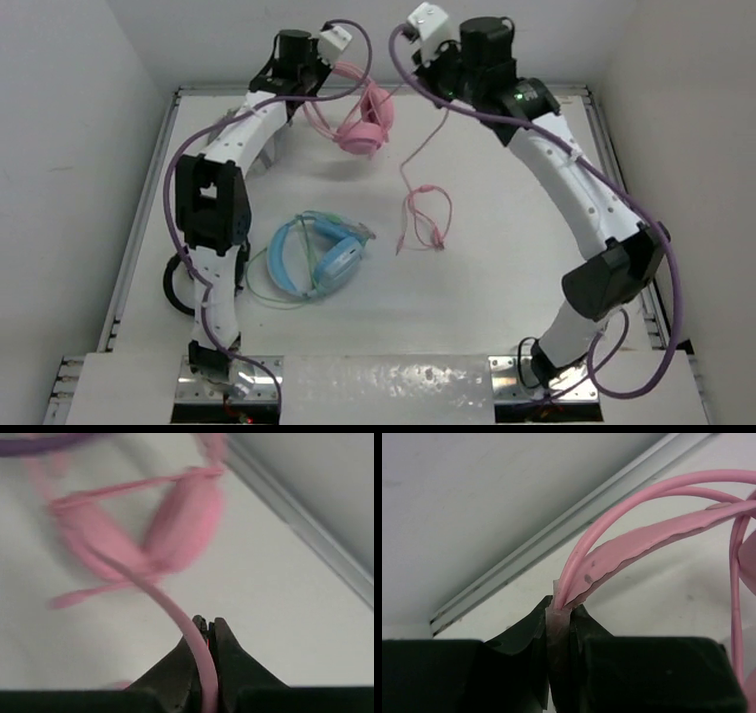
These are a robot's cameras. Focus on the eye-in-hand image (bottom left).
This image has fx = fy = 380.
* **Euclidean pixel (81, 653)–pixel (361, 591) (inches):** 16.4
* **distance camera to pixel (361, 591) (inches):** 22.8
* **pixel (137, 521) range from camera (inches):** 20.6
* **pixel (137, 521) / pixel (15, 647) distance (inches):** 8.4
* **greater camera distance (pixel (15, 647), pixel (205, 581)):** pixel (205, 581)
* **pixel (305, 507)–pixel (190, 440) distance (inches):** 8.3
* **more remote of pixel (81, 653) and pixel (305, 507):** pixel (305, 507)
* **pixel (190, 440) z-depth (inches):** 22.7
